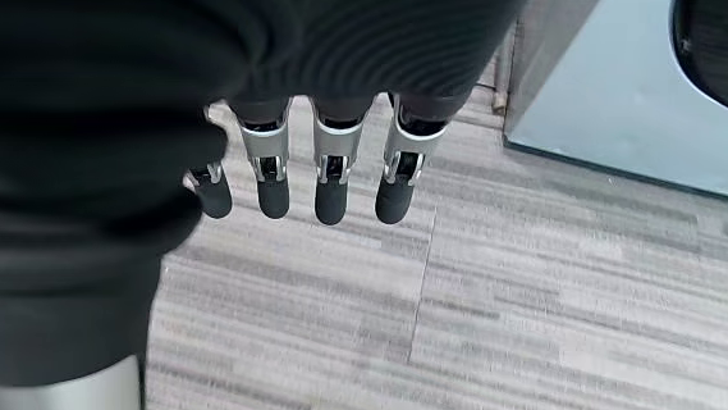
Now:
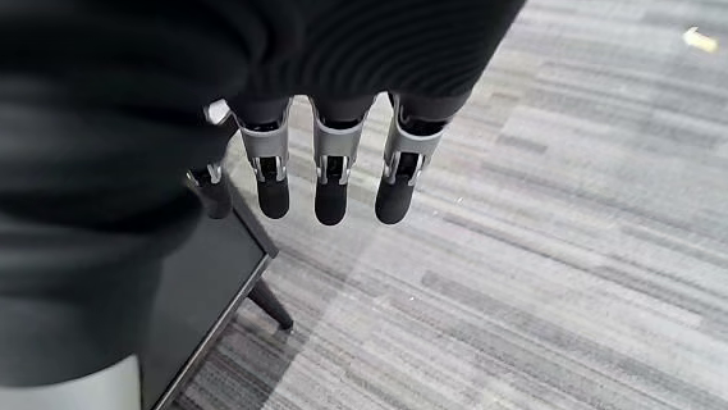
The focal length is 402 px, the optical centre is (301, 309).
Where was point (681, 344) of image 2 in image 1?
[373, 261]
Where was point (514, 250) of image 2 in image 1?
[248, 209]
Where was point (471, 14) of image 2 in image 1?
on the gripper
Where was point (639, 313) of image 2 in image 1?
[343, 244]
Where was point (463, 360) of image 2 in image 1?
[219, 313]
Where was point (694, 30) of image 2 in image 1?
hidden
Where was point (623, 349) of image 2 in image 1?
[336, 274]
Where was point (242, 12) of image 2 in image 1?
on the gripper
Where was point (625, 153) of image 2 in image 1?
hidden
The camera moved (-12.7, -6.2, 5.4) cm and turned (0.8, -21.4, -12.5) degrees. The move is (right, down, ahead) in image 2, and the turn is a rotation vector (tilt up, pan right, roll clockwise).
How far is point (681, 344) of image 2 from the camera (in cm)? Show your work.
Match in image 1: (373, 261)
Lens distortion: small
With the camera's turn undone = (373, 261) rotated by (-0.8, 21.4, 12.5) degrees = (557, 297)
Disparity in x = 557 - 681 = -124 px
Pixels from centre = 557 - 301 = 256 px
Depth = (focal length * move right - pixels from centre * move ahead) / disparity = (402 * (-12.7) - 256 * 5.4) / (-124) = (-5105.4 - 1382.4) / (-124) = -6487.8 / (-124) = 52.3 cm
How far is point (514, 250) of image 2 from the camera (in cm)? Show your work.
Match in image 1: (248, 209)
Lens distortion: small
With the camera's turn undone = (248, 209) rotated by (-0.8, 21.4, 12.5) degrees = (423, 219)
Disparity in x = 423 - 514 = -91 px
Pixels from centre = 423 - 301 = 122 px
Depth = (focal length * move right - pixels from centre * move ahead) / disparity = (402 * (-12.7) - 122 * 5.4) / (-91) = (-5105.4 - 658.8) / (-91) = -5764.2 / (-91) = 63.3 cm
